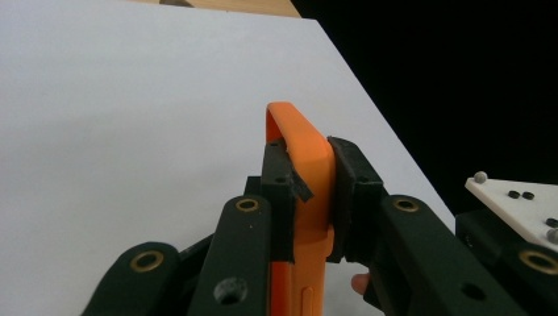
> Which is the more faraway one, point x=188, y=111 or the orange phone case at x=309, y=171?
Point x=188, y=111
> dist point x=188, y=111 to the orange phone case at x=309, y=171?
196 millimetres
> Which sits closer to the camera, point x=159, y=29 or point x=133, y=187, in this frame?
Point x=133, y=187
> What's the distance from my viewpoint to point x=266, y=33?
387 millimetres
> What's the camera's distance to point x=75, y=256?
165 millimetres
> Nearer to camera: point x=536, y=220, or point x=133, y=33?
Point x=536, y=220
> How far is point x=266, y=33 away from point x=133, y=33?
179 millimetres
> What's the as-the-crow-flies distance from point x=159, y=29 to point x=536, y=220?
324 millimetres
